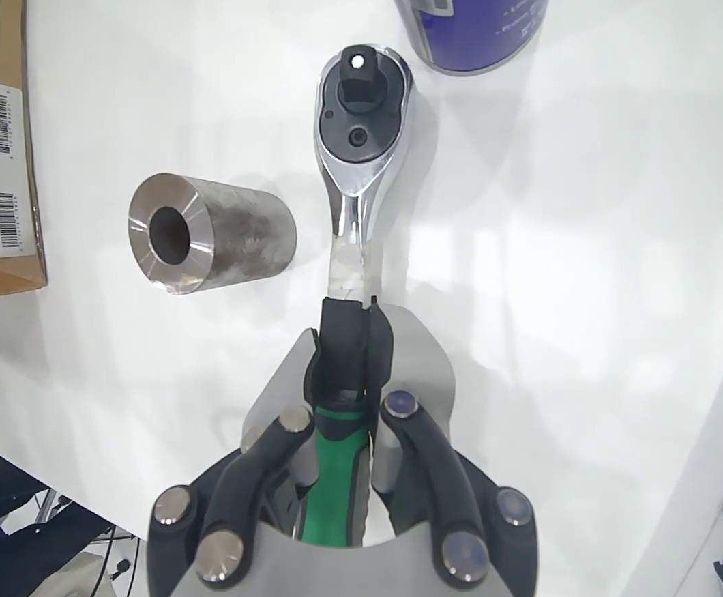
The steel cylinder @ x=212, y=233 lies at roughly 10 centimeters from the camera.
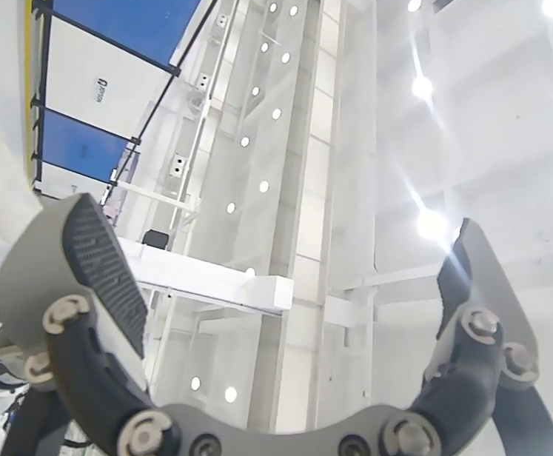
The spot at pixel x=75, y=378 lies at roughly 7 centimeters from the camera.
